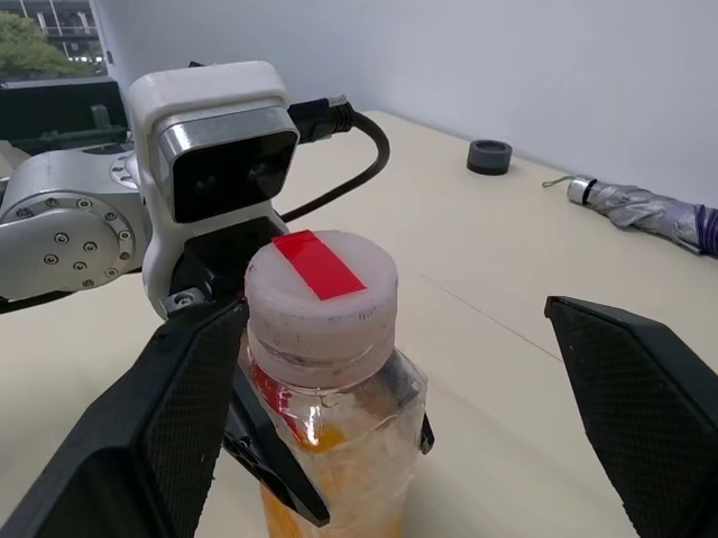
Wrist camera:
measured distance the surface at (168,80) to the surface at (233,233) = 6.4 cm
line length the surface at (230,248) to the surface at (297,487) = 9.3 cm
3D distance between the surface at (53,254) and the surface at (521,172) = 64.0 cm
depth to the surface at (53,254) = 20.6 cm
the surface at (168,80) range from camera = 13.4 cm
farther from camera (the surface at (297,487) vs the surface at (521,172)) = the surface at (521,172)
